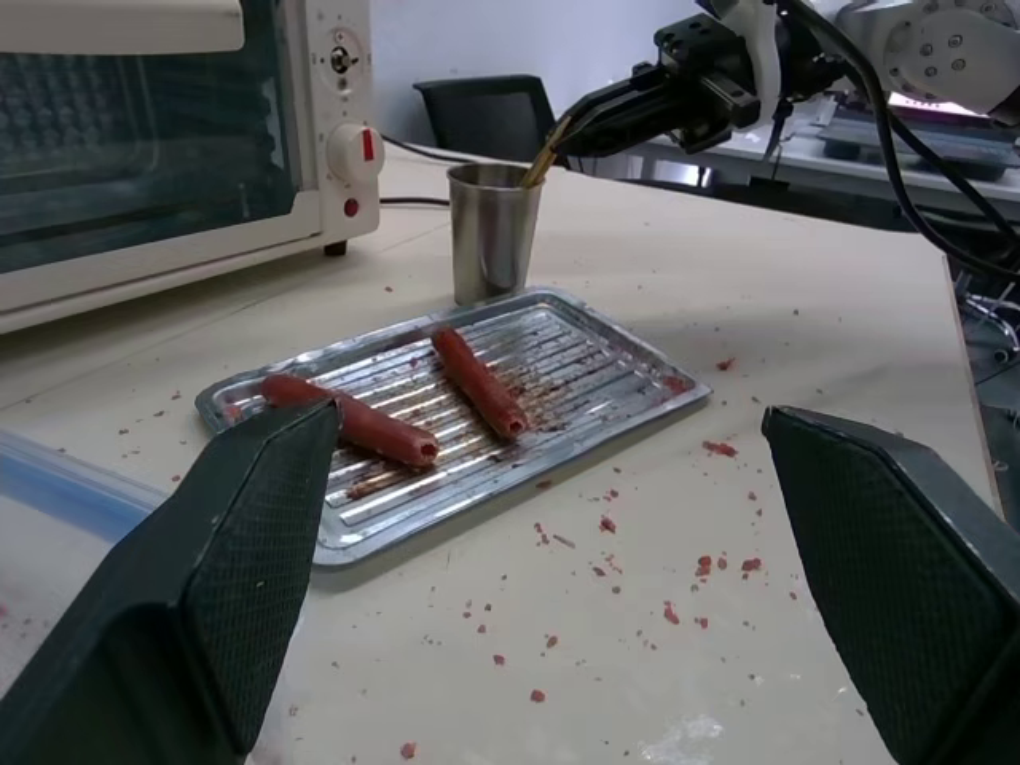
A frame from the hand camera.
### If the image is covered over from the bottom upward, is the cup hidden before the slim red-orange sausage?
no

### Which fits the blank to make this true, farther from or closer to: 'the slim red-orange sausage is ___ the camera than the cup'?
closer to

